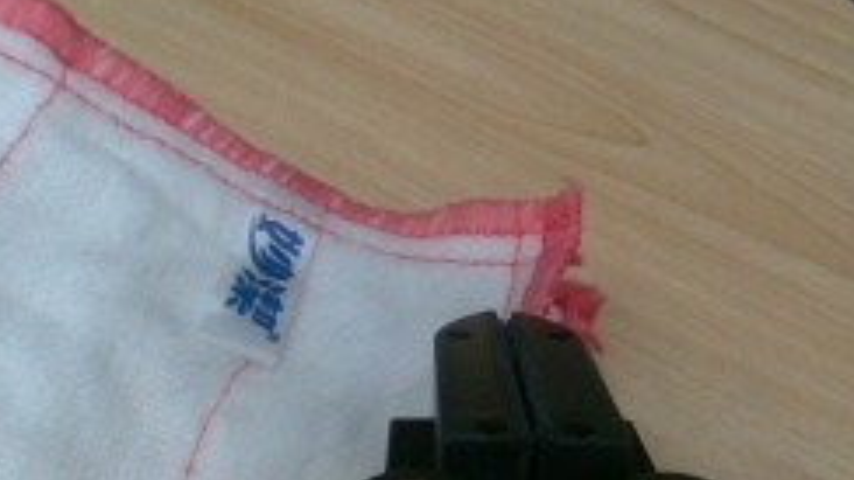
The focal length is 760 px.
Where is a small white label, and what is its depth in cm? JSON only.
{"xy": [250, 320], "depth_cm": 14.3}
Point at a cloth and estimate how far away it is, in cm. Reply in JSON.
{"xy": [75, 348], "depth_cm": 13.0}
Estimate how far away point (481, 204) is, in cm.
16.1
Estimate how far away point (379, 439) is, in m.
0.13
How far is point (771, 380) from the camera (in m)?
0.15
